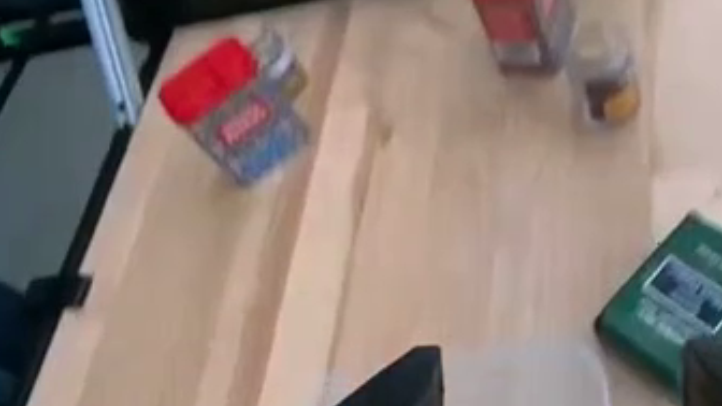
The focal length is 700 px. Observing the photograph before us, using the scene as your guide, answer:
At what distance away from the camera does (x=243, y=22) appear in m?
0.650

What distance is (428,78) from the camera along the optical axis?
0.515 metres

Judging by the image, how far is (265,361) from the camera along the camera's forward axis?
0.442 meters

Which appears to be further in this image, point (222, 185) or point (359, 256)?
point (222, 185)

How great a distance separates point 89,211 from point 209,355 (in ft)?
0.645

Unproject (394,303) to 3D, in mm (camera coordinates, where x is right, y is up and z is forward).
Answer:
(21, -62, 423)

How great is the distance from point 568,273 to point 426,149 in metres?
0.143

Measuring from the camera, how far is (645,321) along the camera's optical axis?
319mm

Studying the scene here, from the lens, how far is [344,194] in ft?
1.601

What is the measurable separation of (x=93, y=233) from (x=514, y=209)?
1.103ft

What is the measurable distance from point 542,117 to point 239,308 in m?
0.235

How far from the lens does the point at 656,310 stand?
320 mm

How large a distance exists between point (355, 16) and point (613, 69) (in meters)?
0.258

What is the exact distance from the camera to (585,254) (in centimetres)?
38.3

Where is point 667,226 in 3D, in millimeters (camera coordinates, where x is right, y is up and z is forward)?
(173, -13, 369)

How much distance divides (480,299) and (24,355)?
13.96 inches

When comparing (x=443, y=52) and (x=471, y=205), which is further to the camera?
(x=443, y=52)

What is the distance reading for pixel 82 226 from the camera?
589mm

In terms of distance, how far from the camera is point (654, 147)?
40.2cm

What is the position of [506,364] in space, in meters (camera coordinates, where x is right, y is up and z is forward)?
(0.080, -0.088, 0.370)

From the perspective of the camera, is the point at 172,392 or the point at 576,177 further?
the point at 172,392

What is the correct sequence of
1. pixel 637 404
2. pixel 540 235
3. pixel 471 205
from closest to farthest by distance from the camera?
1. pixel 637 404
2. pixel 540 235
3. pixel 471 205

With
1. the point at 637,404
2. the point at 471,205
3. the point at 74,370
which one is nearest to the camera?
the point at 637,404
